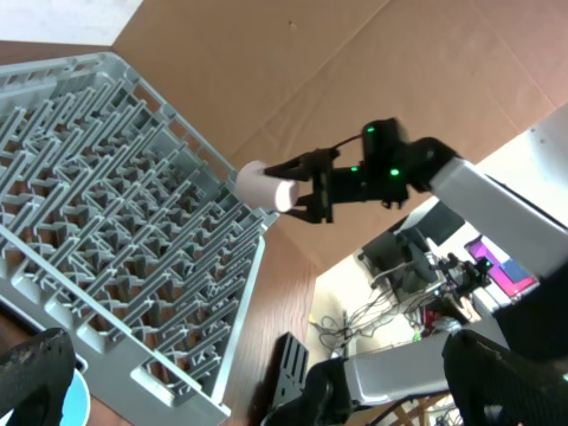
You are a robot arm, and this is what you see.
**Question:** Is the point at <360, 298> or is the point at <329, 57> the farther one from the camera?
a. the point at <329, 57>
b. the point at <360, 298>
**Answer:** b. the point at <360, 298>

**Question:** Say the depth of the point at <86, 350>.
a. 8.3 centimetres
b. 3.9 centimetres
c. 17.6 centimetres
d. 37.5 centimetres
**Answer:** d. 37.5 centimetres

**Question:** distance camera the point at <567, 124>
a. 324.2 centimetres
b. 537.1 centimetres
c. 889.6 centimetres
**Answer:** a. 324.2 centimetres

